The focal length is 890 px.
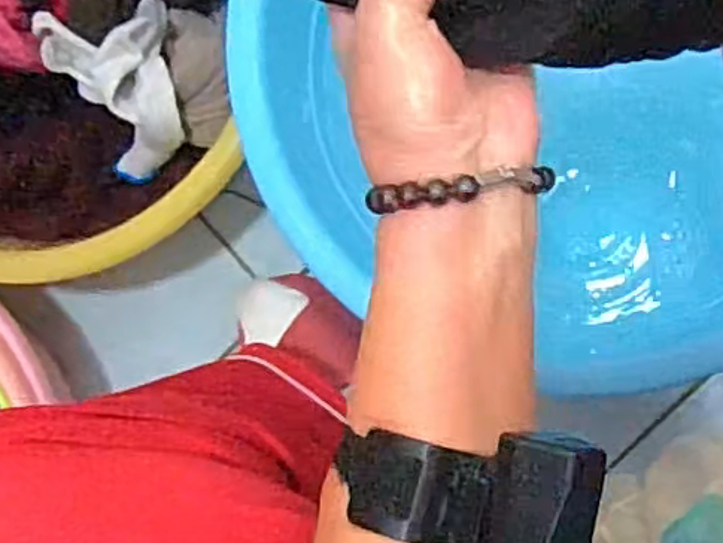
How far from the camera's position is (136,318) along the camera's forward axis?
79.8cm

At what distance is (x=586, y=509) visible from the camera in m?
0.29

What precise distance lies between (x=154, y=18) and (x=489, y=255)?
0.41 m

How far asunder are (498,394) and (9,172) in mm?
529

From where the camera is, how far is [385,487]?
12.23 inches

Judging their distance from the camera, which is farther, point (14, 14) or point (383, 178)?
point (14, 14)

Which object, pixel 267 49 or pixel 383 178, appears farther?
pixel 267 49

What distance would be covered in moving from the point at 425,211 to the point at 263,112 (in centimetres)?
30.7

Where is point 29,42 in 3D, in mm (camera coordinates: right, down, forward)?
(-238, -165, 678)

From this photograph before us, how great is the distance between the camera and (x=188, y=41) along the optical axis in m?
0.65

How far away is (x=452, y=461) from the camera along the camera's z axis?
30.5cm

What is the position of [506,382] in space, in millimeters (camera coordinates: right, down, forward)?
(54, 42, 327)

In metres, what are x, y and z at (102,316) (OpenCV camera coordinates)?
(-0.224, 0.040, 0.798)

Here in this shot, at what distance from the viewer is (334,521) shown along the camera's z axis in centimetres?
32.6

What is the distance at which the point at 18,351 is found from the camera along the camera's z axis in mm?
686

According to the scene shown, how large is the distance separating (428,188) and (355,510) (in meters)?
0.12

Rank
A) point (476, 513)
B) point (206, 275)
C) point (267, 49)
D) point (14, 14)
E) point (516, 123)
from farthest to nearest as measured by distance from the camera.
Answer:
point (206, 275) → point (14, 14) → point (267, 49) → point (516, 123) → point (476, 513)

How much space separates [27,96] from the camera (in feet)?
2.41

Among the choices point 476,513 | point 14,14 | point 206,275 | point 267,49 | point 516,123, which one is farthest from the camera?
point 206,275

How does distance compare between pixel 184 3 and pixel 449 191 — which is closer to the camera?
pixel 449 191

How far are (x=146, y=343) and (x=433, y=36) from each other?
548 millimetres

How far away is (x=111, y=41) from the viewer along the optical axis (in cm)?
63.7

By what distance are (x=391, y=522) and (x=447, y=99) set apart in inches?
5.95
